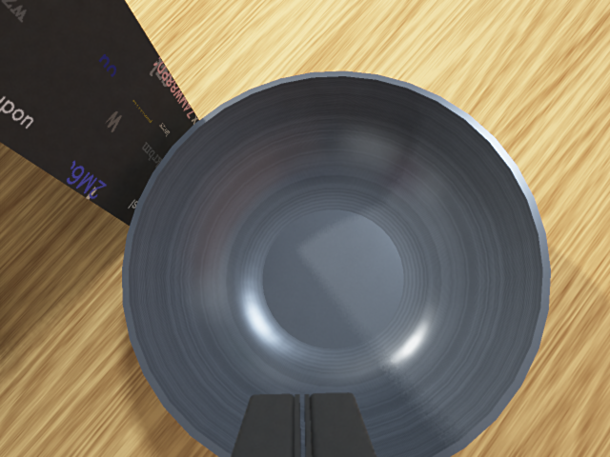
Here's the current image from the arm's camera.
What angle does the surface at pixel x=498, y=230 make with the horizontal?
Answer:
61°
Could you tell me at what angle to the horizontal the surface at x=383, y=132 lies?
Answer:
53°
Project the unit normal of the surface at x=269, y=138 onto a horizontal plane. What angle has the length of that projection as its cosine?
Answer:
37°
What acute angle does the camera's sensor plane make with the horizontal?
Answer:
18°
